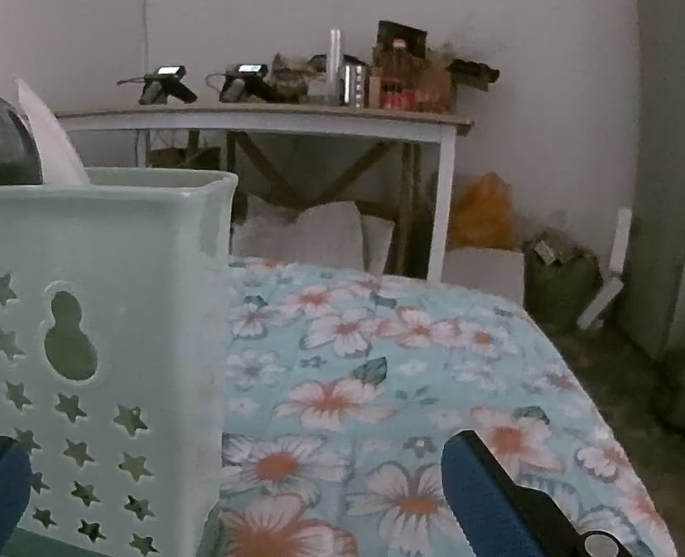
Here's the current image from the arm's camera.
Need depth of pixel column 268, row 470 from the camera. Answer in a sentence.
It's 9.3 in away.
How far back from the lens is pixel column 199, row 432? Tell me briefly.
5.5 in from the camera.
Camera-to-pixel column 139, row 414 range? Tell me briefly.
About 4.8 in from the camera.
Tell me which of pixel column 240, row 286 and pixel column 246, row 104 is more distant from the lens. Answer in a sentence.
The more distant is pixel column 246, row 104.
